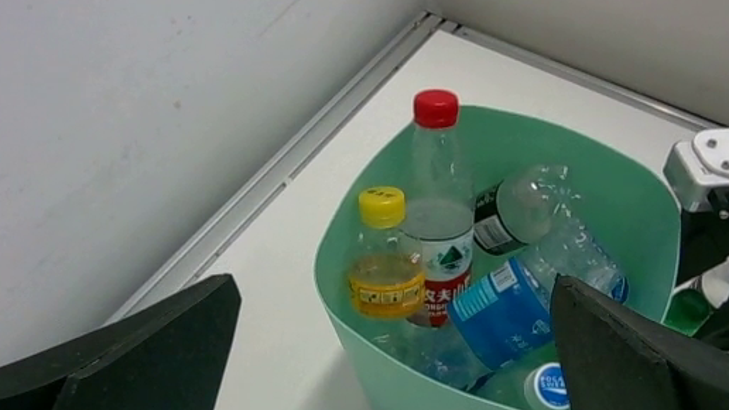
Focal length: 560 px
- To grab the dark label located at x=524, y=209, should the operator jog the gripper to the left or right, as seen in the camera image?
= right
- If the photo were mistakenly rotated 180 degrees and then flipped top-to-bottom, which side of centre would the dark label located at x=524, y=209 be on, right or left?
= left
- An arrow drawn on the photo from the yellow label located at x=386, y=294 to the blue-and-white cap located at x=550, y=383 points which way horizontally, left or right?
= right
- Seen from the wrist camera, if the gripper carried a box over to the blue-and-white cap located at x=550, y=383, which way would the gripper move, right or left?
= right
